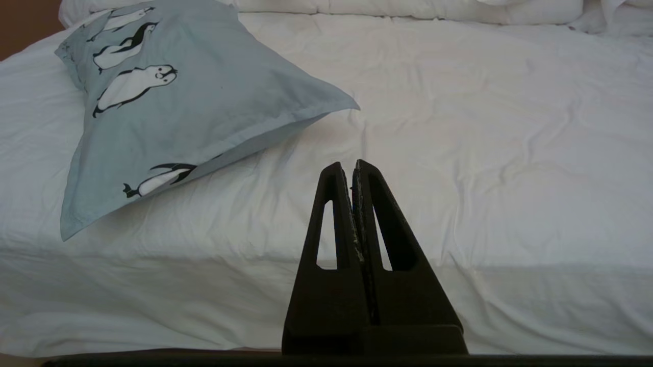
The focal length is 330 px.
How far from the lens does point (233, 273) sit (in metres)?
0.447

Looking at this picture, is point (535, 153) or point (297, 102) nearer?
point (297, 102)

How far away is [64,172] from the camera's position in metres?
0.477

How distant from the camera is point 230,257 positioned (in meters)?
0.430

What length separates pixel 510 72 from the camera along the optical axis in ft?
2.742

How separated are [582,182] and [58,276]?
0.801 meters

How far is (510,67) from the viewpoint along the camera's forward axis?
2.815 feet

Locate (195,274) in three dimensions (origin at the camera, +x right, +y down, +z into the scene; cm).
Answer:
(-18.0, 12.0, 45.0)

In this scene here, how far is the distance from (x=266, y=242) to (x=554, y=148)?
0.536 meters

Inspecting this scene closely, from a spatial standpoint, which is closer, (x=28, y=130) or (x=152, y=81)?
(x=152, y=81)

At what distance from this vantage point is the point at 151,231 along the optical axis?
43.1 cm

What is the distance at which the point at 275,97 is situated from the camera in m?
0.437

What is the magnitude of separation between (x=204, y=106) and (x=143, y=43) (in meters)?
0.157

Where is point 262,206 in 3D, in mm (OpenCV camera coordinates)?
(-88, 27, 453)

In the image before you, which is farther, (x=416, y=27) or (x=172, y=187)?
(x=416, y=27)

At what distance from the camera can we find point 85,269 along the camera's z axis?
45.0cm

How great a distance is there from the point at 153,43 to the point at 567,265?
0.638m
